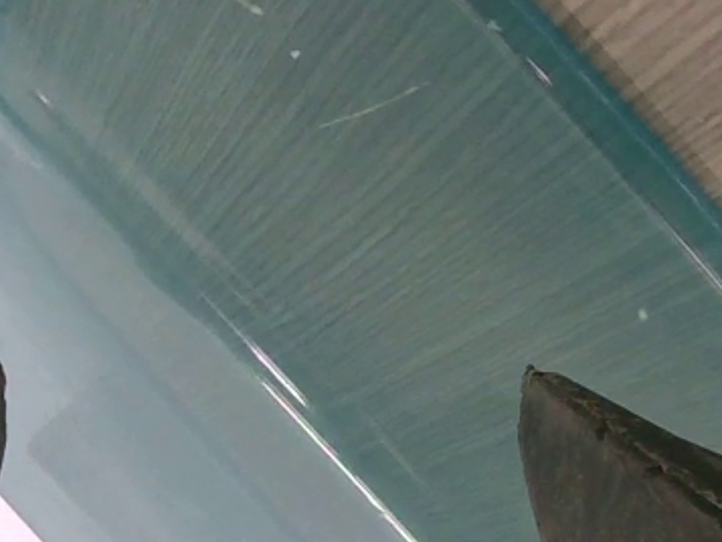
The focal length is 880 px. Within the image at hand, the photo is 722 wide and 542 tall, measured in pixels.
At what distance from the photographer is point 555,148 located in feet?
0.624

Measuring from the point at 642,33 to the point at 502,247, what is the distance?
6.5 cm

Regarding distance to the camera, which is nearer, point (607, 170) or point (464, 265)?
point (607, 170)

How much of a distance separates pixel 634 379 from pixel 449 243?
0.178ft

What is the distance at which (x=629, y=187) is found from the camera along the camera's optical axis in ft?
0.609

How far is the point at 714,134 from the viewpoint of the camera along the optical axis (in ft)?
0.555

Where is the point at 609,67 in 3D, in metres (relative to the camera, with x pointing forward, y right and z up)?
(0.173, 0.047, 0.039)

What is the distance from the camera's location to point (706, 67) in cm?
16.3

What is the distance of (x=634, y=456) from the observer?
0.105 m

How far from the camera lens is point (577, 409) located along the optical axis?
0.123 metres

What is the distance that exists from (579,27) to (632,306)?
66mm

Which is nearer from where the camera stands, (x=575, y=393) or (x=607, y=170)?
(x=575, y=393)

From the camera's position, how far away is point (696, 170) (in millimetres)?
176

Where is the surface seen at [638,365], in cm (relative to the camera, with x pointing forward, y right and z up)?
(21.3, 6.5, -2.2)

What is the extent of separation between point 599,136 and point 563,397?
0.073 m

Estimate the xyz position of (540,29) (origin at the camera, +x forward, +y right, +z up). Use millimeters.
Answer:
(176, 35, 48)

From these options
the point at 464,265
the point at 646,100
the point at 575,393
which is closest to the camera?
the point at 575,393

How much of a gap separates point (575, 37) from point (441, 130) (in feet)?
0.133

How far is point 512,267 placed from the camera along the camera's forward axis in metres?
0.216

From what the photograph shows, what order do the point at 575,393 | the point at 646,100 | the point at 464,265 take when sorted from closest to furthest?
the point at 575,393 → the point at 646,100 → the point at 464,265

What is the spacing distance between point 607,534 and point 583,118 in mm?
96

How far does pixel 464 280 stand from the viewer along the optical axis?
228mm
